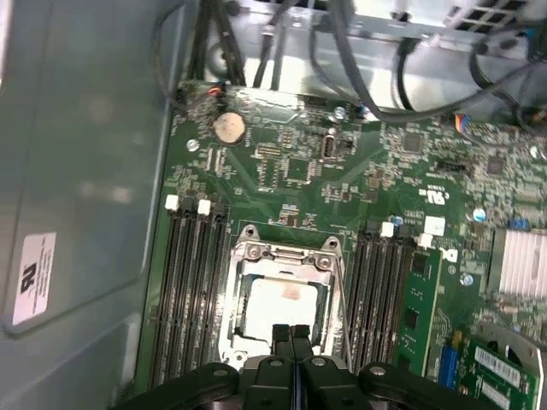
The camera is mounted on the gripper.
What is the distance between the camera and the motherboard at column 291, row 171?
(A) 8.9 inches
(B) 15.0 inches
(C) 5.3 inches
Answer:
(A) 8.9 inches
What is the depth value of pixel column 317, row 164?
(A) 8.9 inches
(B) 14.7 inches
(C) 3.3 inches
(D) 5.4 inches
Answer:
(A) 8.9 inches
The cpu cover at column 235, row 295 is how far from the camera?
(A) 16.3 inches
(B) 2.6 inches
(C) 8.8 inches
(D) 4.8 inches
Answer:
(C) 8.8 inches
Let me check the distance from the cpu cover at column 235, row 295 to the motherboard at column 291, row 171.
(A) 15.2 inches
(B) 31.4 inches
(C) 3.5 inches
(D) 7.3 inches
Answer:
(C) 3.5 inches
